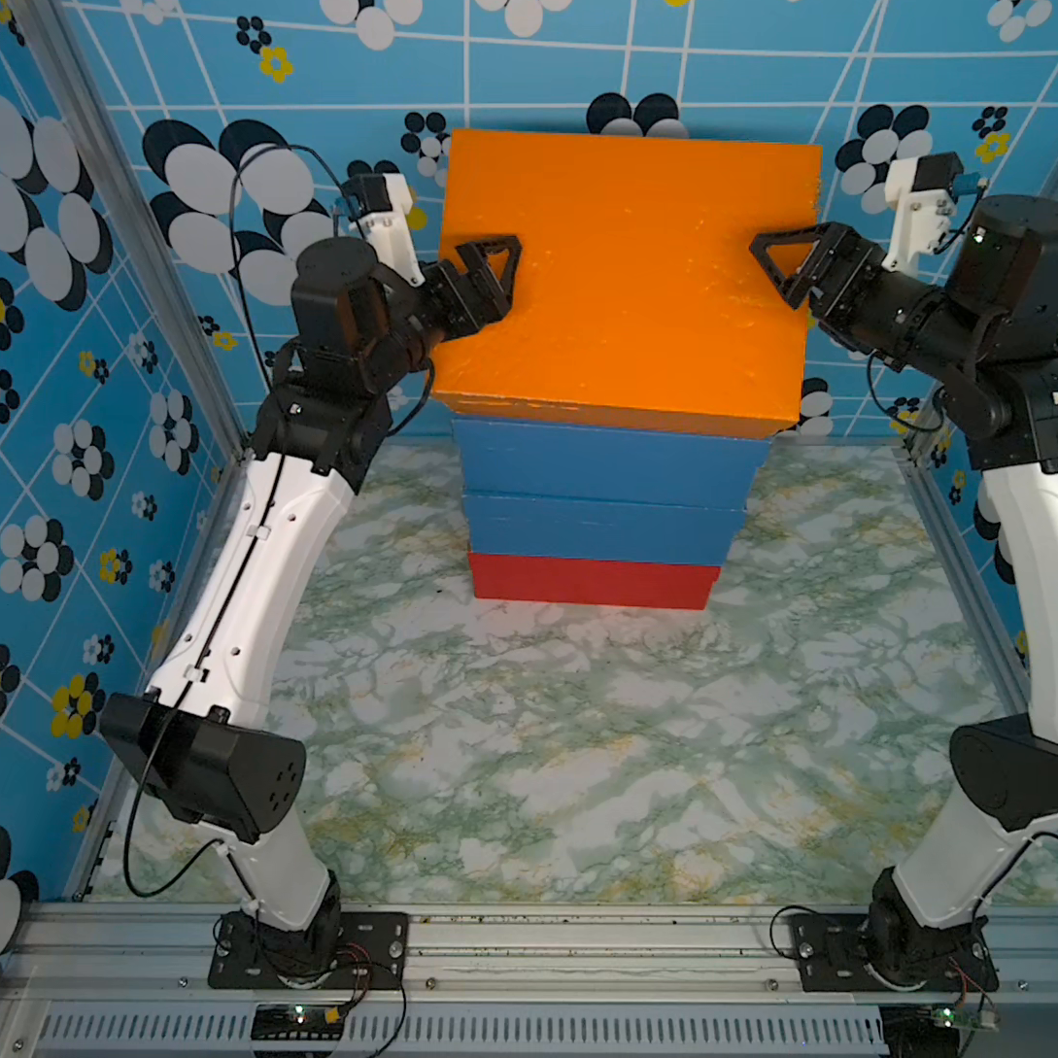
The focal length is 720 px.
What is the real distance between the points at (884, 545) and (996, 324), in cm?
70.5
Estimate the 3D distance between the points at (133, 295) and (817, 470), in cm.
106.6
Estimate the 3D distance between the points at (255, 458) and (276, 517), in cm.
5.1
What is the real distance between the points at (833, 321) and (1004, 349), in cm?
11.9
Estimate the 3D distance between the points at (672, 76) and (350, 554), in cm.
77.0
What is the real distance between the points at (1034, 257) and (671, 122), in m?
0.558
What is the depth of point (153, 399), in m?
1.026
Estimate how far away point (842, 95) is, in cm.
84.5
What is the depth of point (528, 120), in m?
0.869
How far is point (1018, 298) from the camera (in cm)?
44.3
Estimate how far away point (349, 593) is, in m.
1.046
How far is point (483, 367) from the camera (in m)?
0.650
